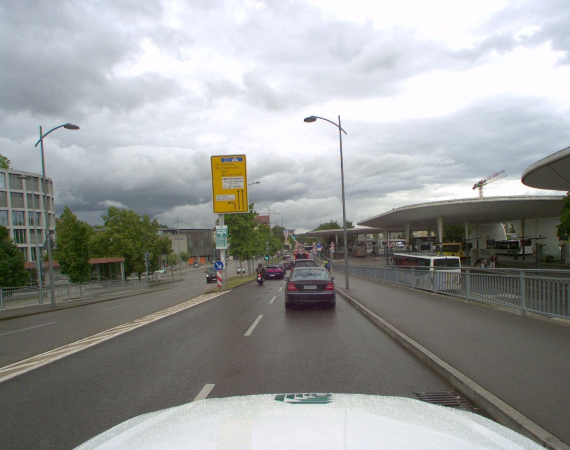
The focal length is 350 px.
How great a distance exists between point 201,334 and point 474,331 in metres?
5.38

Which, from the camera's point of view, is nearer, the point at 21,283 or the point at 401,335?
the point at 401,335

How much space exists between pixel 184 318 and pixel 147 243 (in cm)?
4665

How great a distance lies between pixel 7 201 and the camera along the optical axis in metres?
71.6

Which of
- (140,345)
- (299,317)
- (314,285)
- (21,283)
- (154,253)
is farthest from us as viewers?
(154,253)

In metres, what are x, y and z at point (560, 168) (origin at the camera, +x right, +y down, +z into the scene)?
(11.48, -2.31, 14.47)

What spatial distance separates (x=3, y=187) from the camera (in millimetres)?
71550

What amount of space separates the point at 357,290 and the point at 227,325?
8452 mm

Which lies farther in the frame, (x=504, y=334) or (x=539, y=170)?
(x=539, y=170)

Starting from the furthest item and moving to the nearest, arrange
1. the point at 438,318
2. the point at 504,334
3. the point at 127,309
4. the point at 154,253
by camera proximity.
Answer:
the point at 154,253 > the point at 127,309 > the point at 438,318 > the point at 504,334

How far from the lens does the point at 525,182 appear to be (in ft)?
62.9

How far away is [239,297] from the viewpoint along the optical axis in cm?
1595

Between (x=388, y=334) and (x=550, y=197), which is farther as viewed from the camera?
(x=550, y=197)

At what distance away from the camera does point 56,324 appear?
10672mm

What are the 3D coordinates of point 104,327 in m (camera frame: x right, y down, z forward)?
(-4.81, 2.73, 9.36)

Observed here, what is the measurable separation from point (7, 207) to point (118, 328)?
8027 cm

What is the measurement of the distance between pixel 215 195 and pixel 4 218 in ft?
228

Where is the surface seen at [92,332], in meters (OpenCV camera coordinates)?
(-4.77, 2.66, 8.71)

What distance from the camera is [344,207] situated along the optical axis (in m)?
17.6

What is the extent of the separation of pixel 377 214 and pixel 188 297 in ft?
106

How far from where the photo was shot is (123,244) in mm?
48960

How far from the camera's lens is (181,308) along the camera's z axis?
39.5 ft

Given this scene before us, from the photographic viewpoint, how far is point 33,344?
7.63 m
